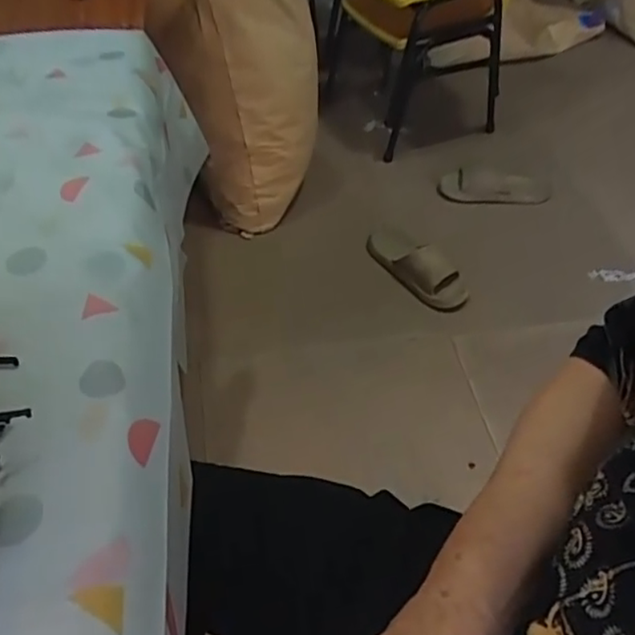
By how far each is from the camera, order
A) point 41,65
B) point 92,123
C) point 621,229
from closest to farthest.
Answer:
point 92,123 < point 41,65 < point 621,229

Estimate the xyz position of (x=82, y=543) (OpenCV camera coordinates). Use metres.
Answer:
(-0.136, 0.130, 0.361)

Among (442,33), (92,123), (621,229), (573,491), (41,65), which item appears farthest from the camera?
(621,229)

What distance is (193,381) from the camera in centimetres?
112.4

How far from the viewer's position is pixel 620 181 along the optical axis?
191.5cm

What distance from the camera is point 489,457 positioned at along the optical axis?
3.692 ft

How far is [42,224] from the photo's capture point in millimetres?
540

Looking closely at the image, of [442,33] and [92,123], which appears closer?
[92,123]

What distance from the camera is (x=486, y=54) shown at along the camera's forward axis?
146.2 centimetres

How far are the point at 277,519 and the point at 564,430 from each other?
0.843 feet

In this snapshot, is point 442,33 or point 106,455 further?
point 442,33

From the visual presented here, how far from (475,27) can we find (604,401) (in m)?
1.249

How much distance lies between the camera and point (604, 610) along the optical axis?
0.248m

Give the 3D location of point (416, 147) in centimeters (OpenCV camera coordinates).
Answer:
(25.2, -43.4, 159.4)

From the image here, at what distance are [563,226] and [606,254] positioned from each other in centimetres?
20.3

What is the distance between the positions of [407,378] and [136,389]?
79.4cm

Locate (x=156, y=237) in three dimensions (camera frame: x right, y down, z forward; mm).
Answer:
(-145, -72, 564)

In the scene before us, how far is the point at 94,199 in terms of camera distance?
0.564 metres

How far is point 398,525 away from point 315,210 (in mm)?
1026

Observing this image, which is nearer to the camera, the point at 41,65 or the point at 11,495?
the point at 11,495

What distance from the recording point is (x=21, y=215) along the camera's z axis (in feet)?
1.805

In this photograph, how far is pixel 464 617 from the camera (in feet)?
0.901

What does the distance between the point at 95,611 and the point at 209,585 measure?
0.559 feet
